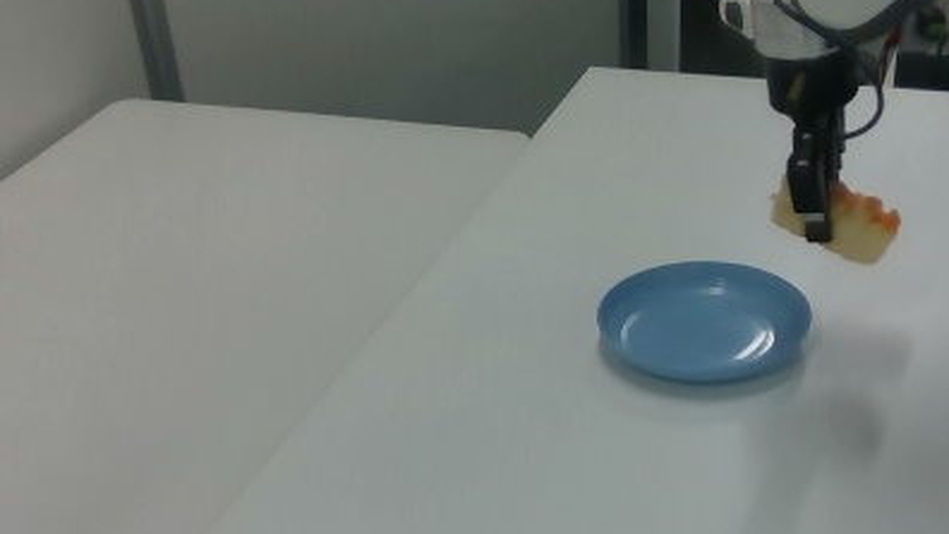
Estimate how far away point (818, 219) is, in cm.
127.3
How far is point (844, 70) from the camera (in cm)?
119.5
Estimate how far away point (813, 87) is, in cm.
119.5
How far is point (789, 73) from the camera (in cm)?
119.3
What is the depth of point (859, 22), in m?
1.03
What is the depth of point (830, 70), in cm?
118.7
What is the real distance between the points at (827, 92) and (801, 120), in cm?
3.2
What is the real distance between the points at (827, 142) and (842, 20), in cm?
21.5
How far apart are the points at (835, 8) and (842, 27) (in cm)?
1.7
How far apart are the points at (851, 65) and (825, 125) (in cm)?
5.6
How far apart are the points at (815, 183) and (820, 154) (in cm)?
3.2
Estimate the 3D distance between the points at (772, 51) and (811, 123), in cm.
7.1
